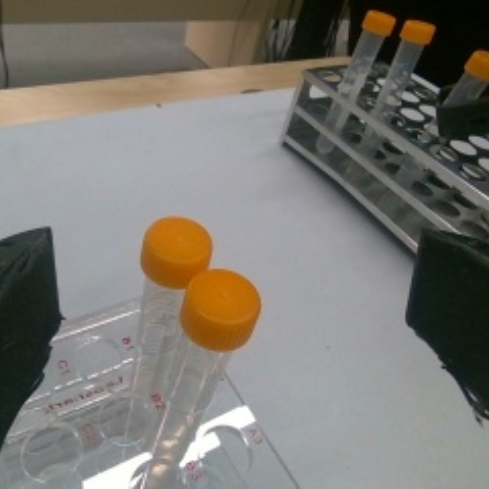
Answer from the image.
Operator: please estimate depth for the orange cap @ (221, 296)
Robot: 11.7 centimeters
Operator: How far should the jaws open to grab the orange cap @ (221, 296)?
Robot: 2.0 centimeters
